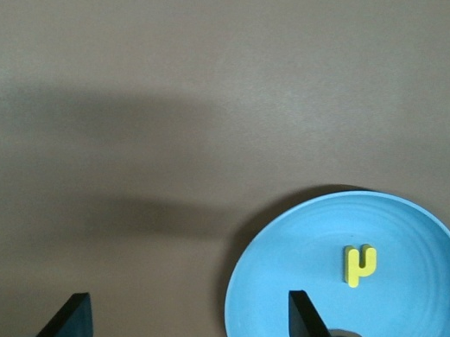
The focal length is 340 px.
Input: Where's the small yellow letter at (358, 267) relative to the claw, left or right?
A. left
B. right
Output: B.
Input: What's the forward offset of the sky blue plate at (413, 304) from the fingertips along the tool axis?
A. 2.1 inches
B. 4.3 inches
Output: B.
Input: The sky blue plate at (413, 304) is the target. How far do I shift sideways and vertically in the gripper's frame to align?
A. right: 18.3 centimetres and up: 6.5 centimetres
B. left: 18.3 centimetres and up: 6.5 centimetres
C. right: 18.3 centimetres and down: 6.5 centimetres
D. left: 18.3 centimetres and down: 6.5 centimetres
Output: C.
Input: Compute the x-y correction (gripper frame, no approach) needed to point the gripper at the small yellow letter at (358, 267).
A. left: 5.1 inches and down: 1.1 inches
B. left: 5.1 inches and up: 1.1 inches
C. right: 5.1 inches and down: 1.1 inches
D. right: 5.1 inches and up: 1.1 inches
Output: C.
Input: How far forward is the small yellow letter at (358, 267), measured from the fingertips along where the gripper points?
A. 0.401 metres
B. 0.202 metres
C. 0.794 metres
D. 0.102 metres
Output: D.
